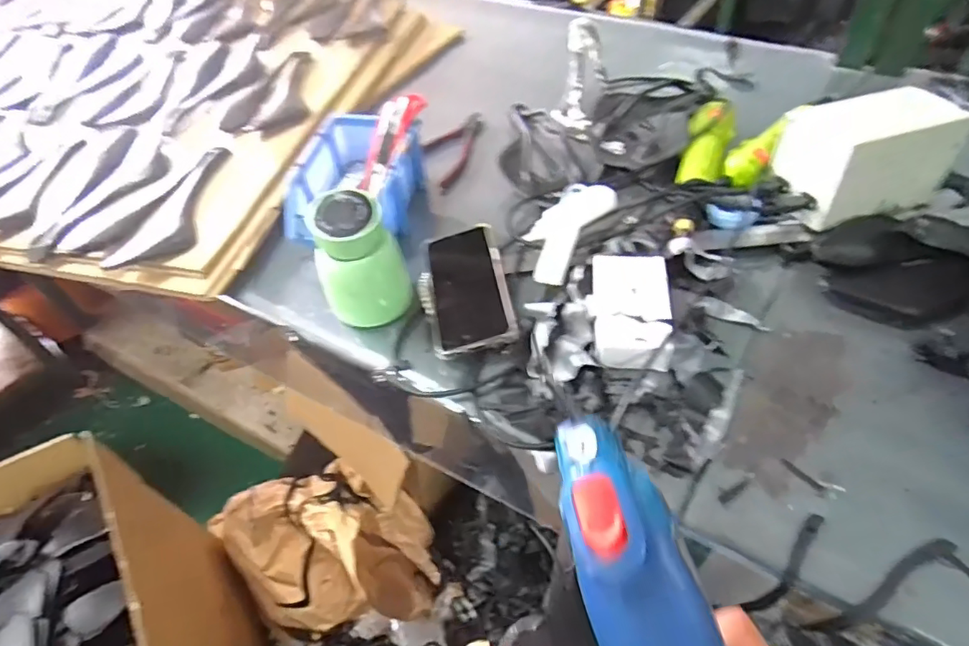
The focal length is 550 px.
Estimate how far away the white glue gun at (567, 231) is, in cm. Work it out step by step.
Edges: (603, 185), (537, 282)
Real size across the line of sight ≈ 12.6 cm
Size in pixels = √((603 − 537)² + (282 − 185)²) = 117 px
Depth = focal length × real size / size in pixels = 550 × 12.6 / 117 = 59.2 cm
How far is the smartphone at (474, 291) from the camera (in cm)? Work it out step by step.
Edges: (448, 235), (479, 349)
Real size across the line of sight ≈ 12.0 cm
Size in pixels = √((479 − 448)² + (349 − 235)²) = 118 px
Depth = focal length × real size / size in pixels = 550 × 12.0 / 118 = 55.9 cm
